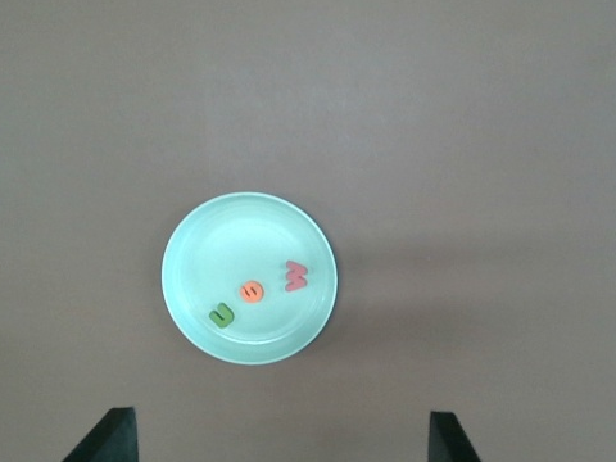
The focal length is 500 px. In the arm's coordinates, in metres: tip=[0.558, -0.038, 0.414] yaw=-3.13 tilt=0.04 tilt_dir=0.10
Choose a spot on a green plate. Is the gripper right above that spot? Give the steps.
Green plate: at (227, 247)
Going straight down, the gripper lands at: (321, 251)
Error right in the picture ≈ -0.109 m
Error up in the picture ≈ 0.003 m
Picture right, in the arm's axes = (cos(yaw), sin(yaw)) = (cos(-3.13), sin(-3.13)) = (-1.000, -0.012)
Picture up, in the arm's axes = (-sin(yaw), cos(yaw)) = (0.012, -1.000)
Move = error right · picture right + error up · picture up = -0.109 · (-1.000, -0.012) + 0.003 · (0.012, -1.000) = (0.109, -0.002) m
Goal = tip + move = (0.558, -0.038) + (0.109, -0.002) = (0.667, -0.040) m
Distance to move = √(0.109² + (-0.002)²) = 0.109 m
Lined up (within 0.02 m)? 0.109 ≥ 0.02, so no
